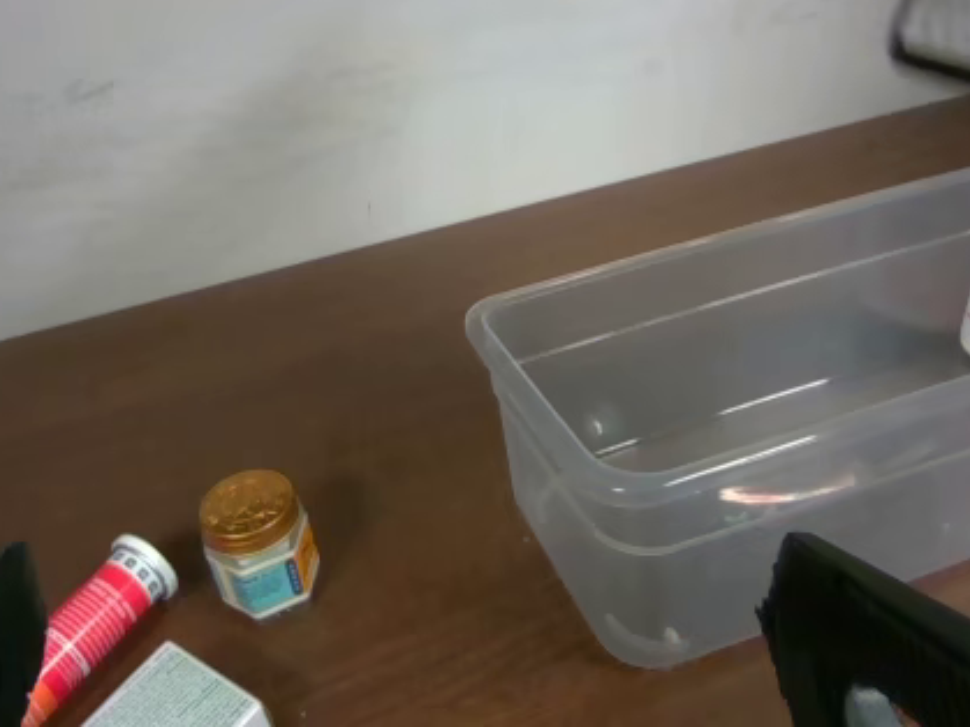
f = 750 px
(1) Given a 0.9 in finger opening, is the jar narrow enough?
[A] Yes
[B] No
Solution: B
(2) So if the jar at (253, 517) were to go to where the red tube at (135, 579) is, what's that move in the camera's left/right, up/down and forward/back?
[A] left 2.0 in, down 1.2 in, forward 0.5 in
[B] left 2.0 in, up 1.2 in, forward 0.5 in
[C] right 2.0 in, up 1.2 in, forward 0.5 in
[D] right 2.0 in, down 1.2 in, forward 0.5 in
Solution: A
